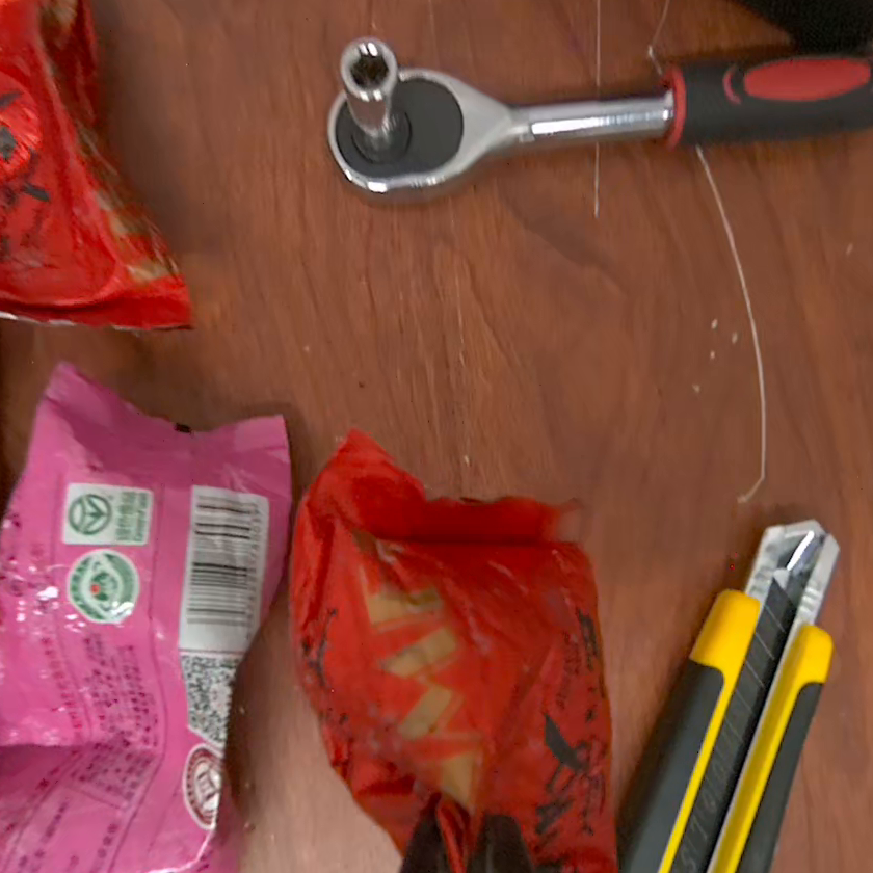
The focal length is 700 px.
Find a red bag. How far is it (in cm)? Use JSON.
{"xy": [48, 244], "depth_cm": 15.7}
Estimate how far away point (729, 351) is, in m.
0.184
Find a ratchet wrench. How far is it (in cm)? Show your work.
Location: (415, 127)
Endpoints: (329, 117), (851, 130)
Apparent span = sqrt((851 - 329)^2 + (130 - 117)^2) = 522 px
True span ≈ 12.9 cm
Depth = focal length * true span / apparent span = 700 * 12.9 / 522 = 17.3 cm
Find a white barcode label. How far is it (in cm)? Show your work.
Location: (228, 517)
Endpoints: (216, 653), (232, 490)
Apparent span = sqrt((232 - 216)^2 + (653 - 490)^2) = 164 px
True span ≈ 3.2 cm
Depth = focal length * true span / apparent span = 700 * 3.2 / 164 = 13.7 cm
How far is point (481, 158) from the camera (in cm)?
16.9
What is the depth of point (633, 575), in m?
0.179
